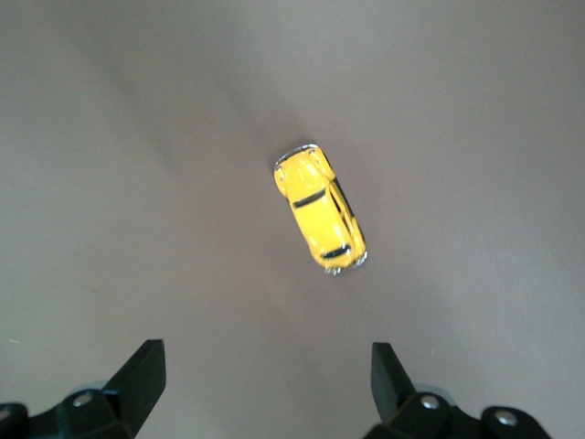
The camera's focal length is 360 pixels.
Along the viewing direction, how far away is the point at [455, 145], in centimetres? 28.0 cm
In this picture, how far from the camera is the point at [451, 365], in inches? 12.9 in
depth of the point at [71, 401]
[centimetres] 10.3 cm
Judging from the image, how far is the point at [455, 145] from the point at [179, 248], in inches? 10.5 in
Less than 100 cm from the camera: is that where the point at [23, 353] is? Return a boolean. true
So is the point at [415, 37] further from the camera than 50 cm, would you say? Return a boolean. false
